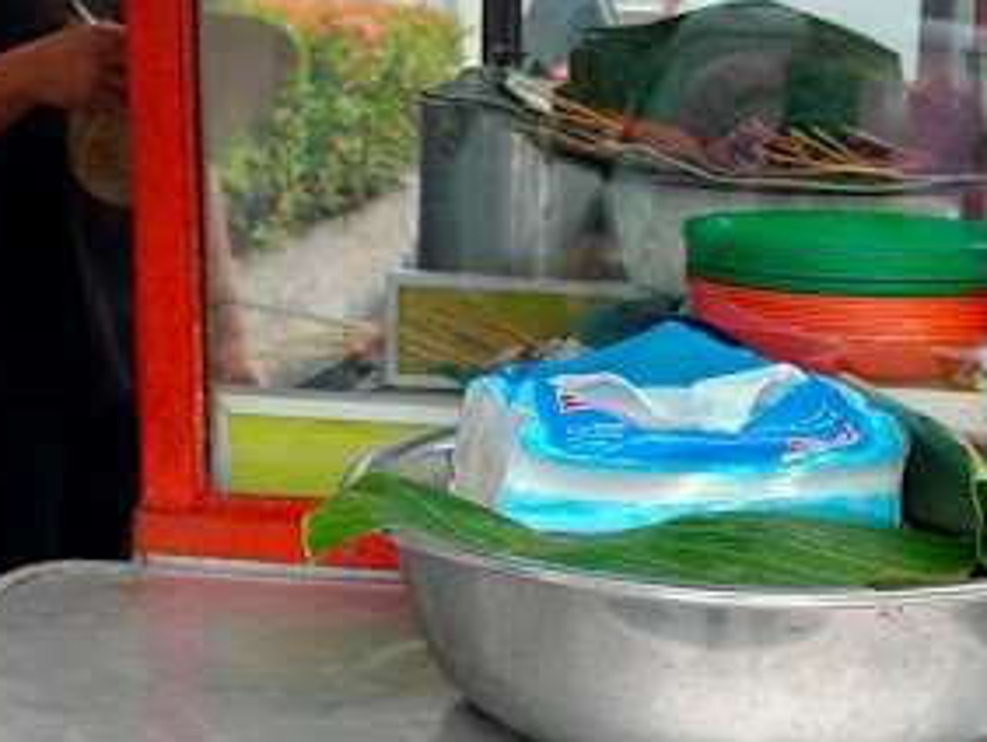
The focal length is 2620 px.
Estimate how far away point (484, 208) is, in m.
1.717
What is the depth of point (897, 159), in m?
1.693
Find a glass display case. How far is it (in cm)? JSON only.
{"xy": [642, 26], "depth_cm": 175.0}
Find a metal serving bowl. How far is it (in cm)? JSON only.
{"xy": [754, 649], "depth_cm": 120.0}
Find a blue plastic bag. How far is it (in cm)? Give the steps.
Location: (673, 439)
Edge pixels: (460, 432), (904, 446)
Size in the image = sqrt((904 - 460)^2 + (446 - 432)^2) = 444 px
True size: about 22.1 cm
Distance from the camera = focal length * true size / size in the image = 2620 * 22.1 / 444 = 130.4 cm
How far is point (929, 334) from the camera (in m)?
1.596
